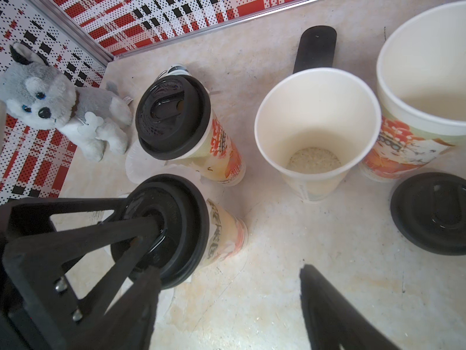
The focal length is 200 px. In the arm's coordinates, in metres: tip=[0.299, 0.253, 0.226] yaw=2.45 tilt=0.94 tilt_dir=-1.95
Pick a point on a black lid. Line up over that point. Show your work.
Black lid: at (441, 210)
Spot straight below the gripper: (288, 271)
Gap right in the image ≈ 0.181 m
Gap up in the image ≈ 0.063 m
Image right, in the arm's axes = (cos(yaw), sin(yaw)) = (cos(2.45), sin(2.45)) = (-0.770, 0.638)
Image up, in the arm's axes = (-sin(yaw), cos(yaw)) = (-0.638, -0.770)
Move = gap right × image right + gap up × image up = 0.181 × (-0.770, 0.638) + 0.063 × (-0.638, -0.770) = (-0.180, 0.067) m
Goal = tip + move = (0.299, 0.253) + (-0.180, 0.067) = (0.119, 0.320) m
Length of the move = √((-0.180)² + 0.067²) = 0.192 m
Lined up before moving (within 0.02 m)? 0.192 ≥ 0.02, so no
